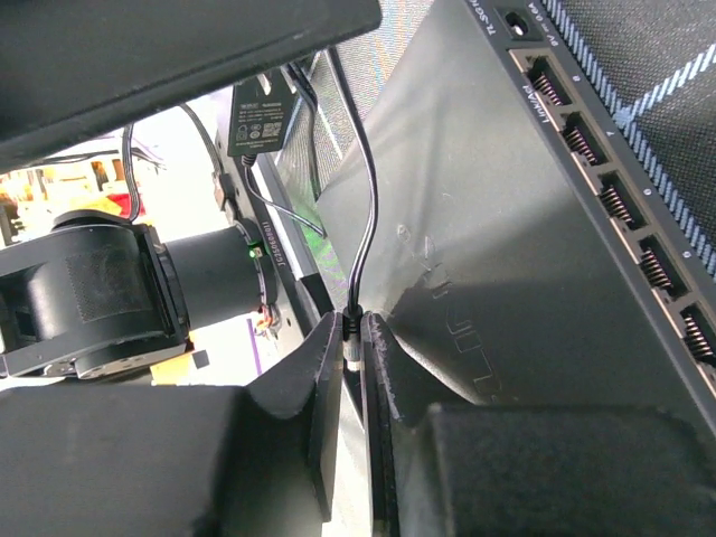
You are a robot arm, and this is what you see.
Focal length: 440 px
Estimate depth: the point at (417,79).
Approximately 11 cm.

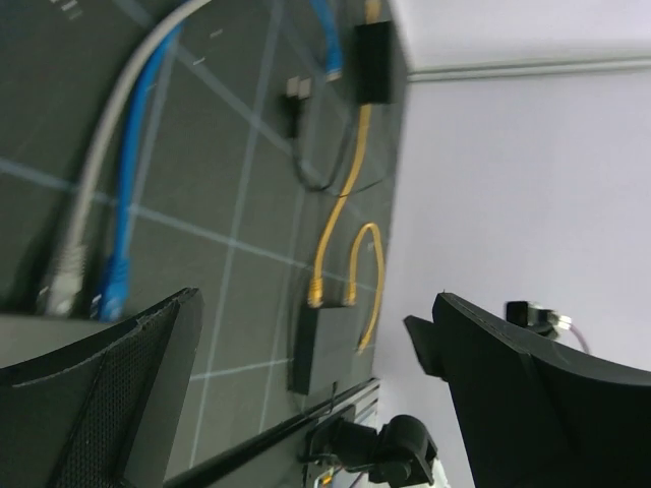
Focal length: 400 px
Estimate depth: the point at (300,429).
Approximately 49 cm.

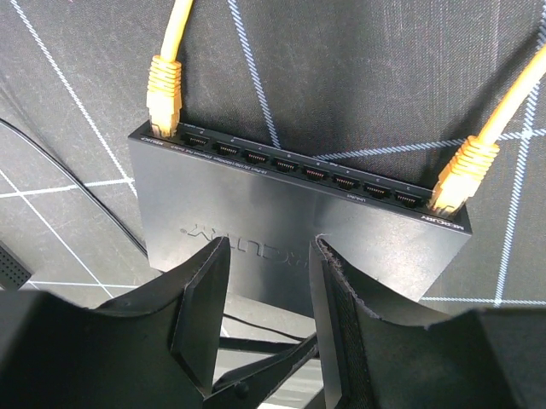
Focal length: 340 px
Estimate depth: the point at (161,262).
Approximately 21 cm.

